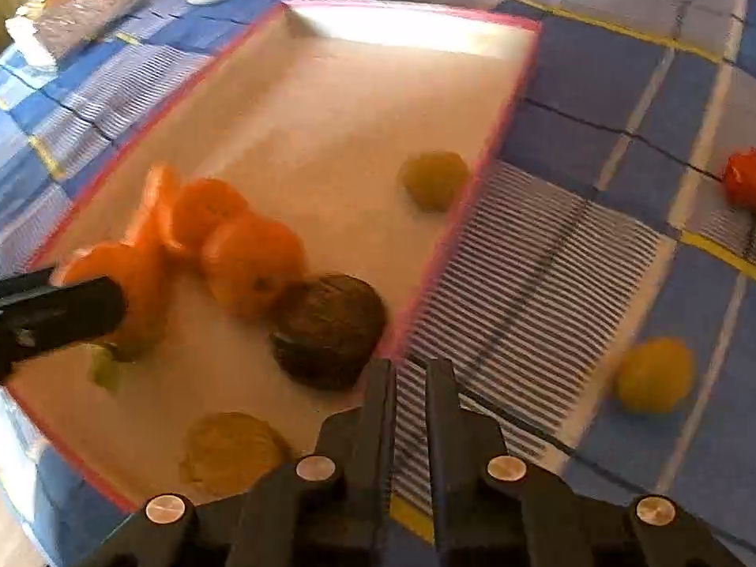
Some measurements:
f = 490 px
Q: From which side should air be blown at the red tomato at (751,178) to move it toward the photo's middle, right or left?
A: right
Q: If the image were mirrored left-to-right, which side would the red tomato at (751,178) be on relative to the small yellow-brown fruit at (435,178), right or left?
A: left
